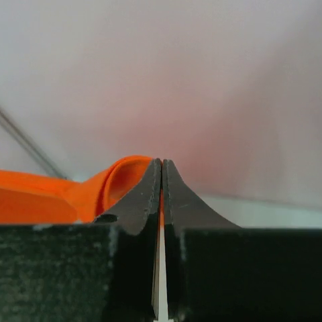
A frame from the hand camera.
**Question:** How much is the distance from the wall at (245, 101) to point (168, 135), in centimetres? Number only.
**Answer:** 17.7

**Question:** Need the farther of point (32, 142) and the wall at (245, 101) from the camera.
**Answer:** point (32, 142)

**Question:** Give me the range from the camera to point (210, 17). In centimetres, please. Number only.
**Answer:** 36.1

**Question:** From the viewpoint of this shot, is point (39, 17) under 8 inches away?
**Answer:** No.

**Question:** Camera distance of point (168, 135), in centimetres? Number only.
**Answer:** 54.5

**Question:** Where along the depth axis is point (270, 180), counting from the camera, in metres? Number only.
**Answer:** 0.530

